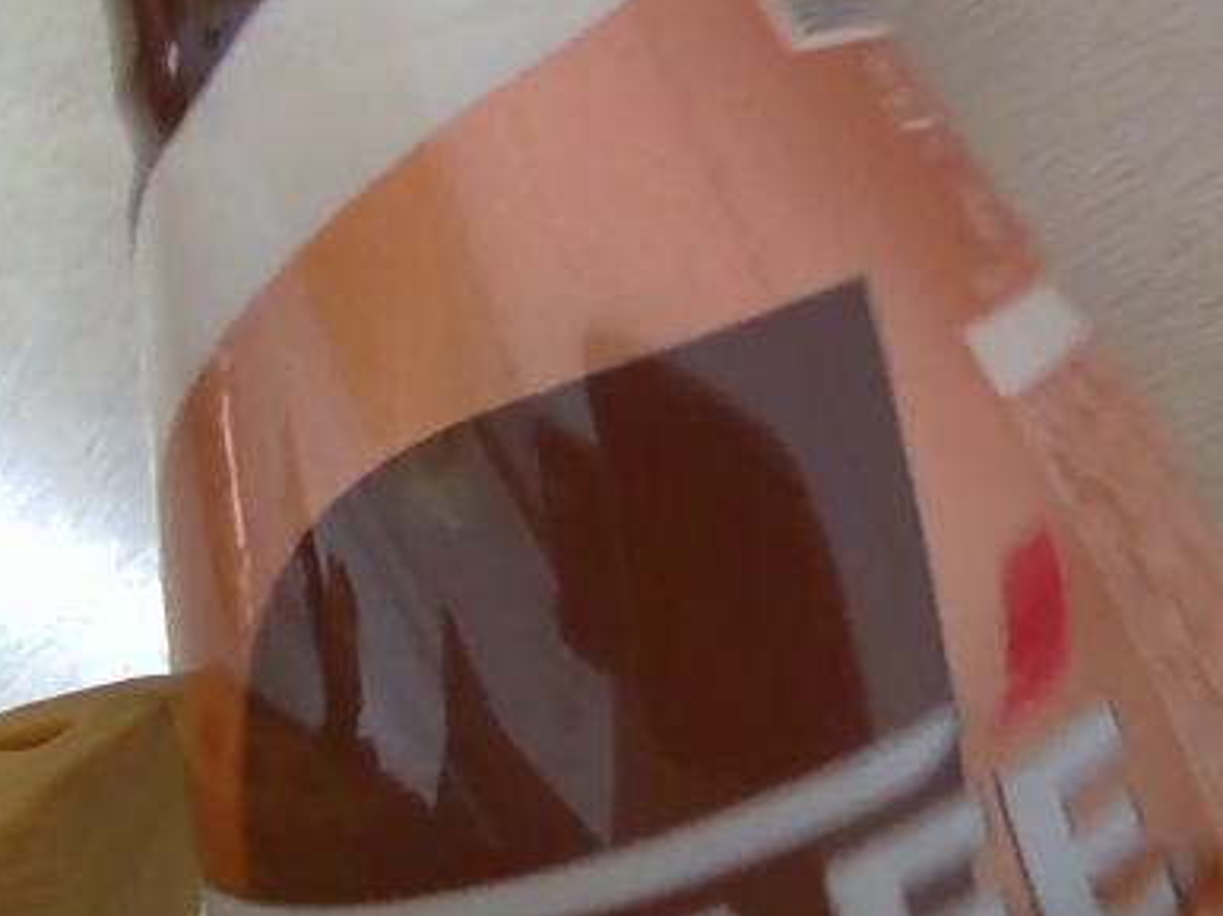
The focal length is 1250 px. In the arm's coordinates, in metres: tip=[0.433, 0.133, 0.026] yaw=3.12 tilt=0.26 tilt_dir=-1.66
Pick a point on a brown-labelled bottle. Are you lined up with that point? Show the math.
Brown-labelled bottle: pixel (717, 651)
Spot straight below the gripper: (791, 661)
Error right in the picture ≈ -0.005 m
Error up in the picture ≈ 0.025 m
Picture right, in the arm's axes = (cos(yaw), sin(yaw)) = (cos(3.12), sin(3.12)) = (-1.000, 0.022)
Picture up, in the arm's axes = (-sin(yaw), cos(yaw)) = (-0.022, -1.000)
Move = error right × picture right + error up × picture up = -0.005 × (-1.000, 0.022) + 0.025 × (-0.022, -1.000) = (0.004, -0.025) m
Target = tip + move = (0.433, 0.133) + (0.004, -0.025) = (0.437, 0.108) m
Distance to move = √(0.004² + (-0.025)²) = 0.025 m
Lined up (within 0.02 m)? 0.025 ≥ 0.02, so no
